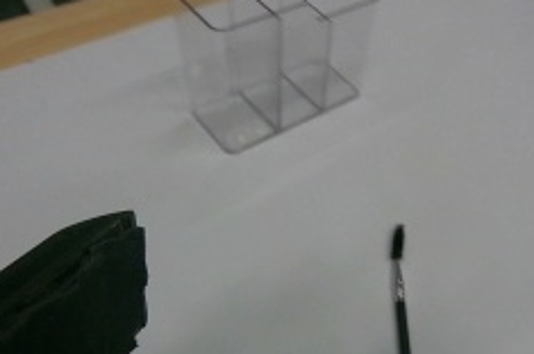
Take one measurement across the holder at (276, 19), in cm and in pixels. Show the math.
True size ≈ 13.5 cm
Edge pixels: (187, 72), (373, 13)
Apparent size = √((373 − 187)² + (72 − 13)²) = 195 px
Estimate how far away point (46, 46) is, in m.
0.44
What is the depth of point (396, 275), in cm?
31.0
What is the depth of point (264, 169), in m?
0.35
